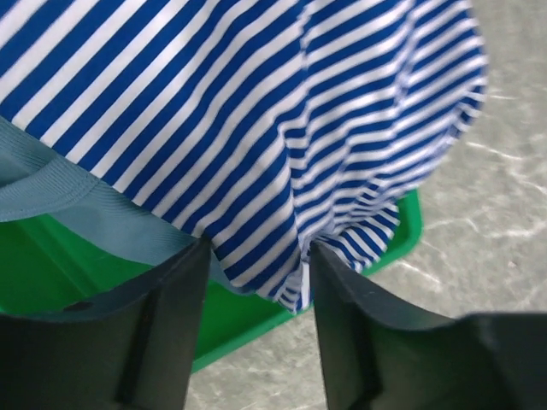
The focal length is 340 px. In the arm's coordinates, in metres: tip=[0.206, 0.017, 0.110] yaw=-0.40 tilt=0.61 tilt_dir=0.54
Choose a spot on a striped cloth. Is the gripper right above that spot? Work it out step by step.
Striped cloth: at (270, 125)
Spot straight below the gripper: (257, 244)
Gap right in the image ≈ 0.006 m
Gap up in the image ≈ 0.052 m
Image right, in the arm's axes = (cos(yaw), sin(yaw)) = (cos(-0.40), sin(-0.40)) = (0.921, -0.389)
Image up, in the arm's axes = (-sin(yaw), cos(yaw)) = (0.389, 0.921)
Move = gap right * image right + gap up * image up = 0.006 * (0.921, -0.389) + 0.052 * (0.389, 0.921) = (0.026, 0.046) m
New position = tip + move = (0.206, 0.017) + (0.026, 0.046) = (0.232, 0.063) m
Length of the move = sqrt(0.026^2 + 0.046^2) = 0.053 m
Lined up (within 0.02 m)? 0.053 >= 0.02, so no
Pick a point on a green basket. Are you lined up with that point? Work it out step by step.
Green basket: at (54, 269)
Spot straight below the gripper: (257, 244)
Gap right in the image ≈ -0.108 m
Gap up in the image ≈ -0.050 m
Image right, in the arm's axes = (cos(yaw), sin(yaw)) = (cos(-0.40), sin(-0.40)) = (0.921, -0.389)
Image up, in the arm's axes = (-sin(yaw), cos(yaw)) = (0.389, 0.921)
Move = gap right * image right + gap up * image up = -0.108 * (0.921, -0.389) + (-0.050) * (0.389, 0.921) = (-0.119, -0.004) m
New position = tip + move = (0.206, 0.017) + (-0.119, -0.004) = (0.087, 0.013) m
Length of the move = sqrt((-0.119)^2 + (-0.004)^2) = 0.119 m
Lined up (within 0.02 m)? 0.119 >= 0.02, so no
